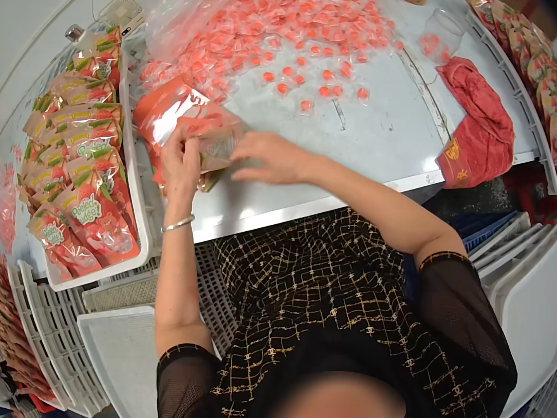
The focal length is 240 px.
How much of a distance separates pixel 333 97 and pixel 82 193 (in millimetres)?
573

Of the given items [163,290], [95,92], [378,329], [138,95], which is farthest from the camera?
[138,95]

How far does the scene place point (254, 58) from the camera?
457 mm

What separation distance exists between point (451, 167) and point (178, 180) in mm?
510

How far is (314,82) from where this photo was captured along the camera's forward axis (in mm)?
450

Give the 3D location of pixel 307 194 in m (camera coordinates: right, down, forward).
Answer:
(0.057, -0.028, 0.468)

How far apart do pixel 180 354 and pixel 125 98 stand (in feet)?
1.84

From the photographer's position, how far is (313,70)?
449 mm

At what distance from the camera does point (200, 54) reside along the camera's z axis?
1.393 feet

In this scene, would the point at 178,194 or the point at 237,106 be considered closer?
the point at 178,194

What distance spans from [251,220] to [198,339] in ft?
0.78

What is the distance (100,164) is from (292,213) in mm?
417

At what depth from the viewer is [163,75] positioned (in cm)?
47.4

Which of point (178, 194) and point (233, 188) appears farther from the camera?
point (233, 188)

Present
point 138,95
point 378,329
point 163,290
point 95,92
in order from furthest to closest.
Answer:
point 138,95, point 95,92, point 163,290, point 378,329

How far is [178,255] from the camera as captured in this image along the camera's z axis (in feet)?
1.02

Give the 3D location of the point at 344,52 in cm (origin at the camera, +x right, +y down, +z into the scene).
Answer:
(15.8, -34.9, 43.2)

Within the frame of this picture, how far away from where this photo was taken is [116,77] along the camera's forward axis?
0.43 meters

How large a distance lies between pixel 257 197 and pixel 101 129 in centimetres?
36.9

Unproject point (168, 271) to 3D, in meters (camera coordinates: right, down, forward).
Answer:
(-0.157, 0.090, 0.307)

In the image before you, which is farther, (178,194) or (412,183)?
(412,183)

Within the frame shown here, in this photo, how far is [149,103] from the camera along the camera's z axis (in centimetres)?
46.2

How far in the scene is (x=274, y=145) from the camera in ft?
1.00
